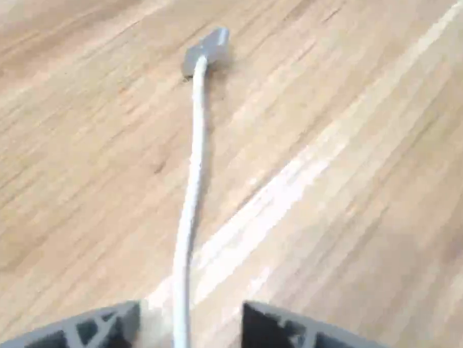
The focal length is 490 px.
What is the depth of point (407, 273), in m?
0.125
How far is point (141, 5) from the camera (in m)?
0.207
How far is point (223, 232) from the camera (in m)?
0.135
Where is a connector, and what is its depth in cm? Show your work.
Pixel: (211, 48)
Endpoints: (182, 69), (229, 38)
Size in the image = √((229 − 182)² + (69 − 38)²) = 56 px
True size ≈ 2.0 cm
Distance = focal length × true size / size in the image = 490 × 2.0 / 56 = 17.5 cm
